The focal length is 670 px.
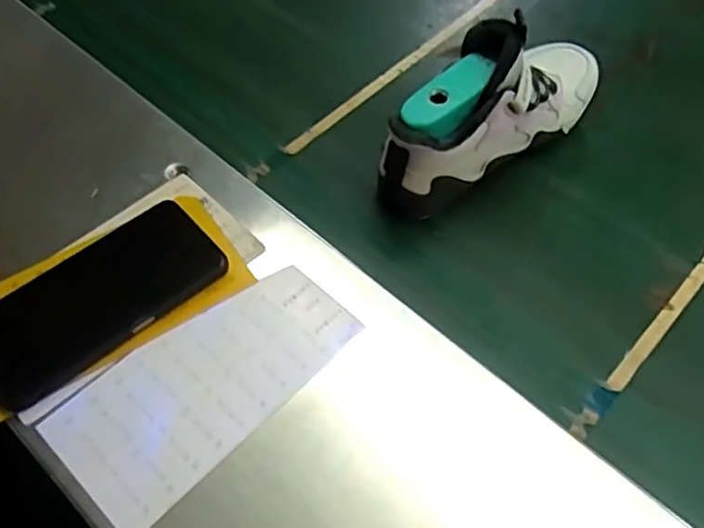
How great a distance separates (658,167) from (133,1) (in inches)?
20.68

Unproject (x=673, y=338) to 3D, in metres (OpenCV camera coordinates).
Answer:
(0.225, 0.052, 0.484)

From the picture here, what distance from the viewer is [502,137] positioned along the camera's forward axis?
0.496 m

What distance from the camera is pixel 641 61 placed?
636 millimetres

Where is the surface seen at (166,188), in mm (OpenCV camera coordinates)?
(-141, -58, 499)

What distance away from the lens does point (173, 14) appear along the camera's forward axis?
26.92 inches

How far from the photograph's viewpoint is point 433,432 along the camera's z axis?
41.0 centimetres

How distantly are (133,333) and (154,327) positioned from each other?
0.045ft

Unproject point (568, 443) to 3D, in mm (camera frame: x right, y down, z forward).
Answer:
(128, 107, 406)

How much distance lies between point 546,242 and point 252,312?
9.11 inches

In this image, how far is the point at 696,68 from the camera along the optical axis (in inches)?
24.76

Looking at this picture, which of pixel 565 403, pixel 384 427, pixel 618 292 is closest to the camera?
pixel 384 427

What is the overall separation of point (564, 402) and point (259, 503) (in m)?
0.213

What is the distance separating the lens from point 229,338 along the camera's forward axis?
43.2 cm

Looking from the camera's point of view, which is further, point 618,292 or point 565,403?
point 618,292

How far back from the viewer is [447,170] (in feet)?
1.591

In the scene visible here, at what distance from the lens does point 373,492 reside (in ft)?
1.274

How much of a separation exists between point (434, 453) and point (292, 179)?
0.843 ft

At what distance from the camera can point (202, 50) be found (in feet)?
2.252

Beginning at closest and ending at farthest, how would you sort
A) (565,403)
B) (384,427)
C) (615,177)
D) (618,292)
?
(384,427) → (565,403) → (618,292) → (615,177)

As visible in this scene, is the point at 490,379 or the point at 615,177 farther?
the point at 615,177

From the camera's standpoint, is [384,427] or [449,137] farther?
[449,137]

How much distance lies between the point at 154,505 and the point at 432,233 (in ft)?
0.931
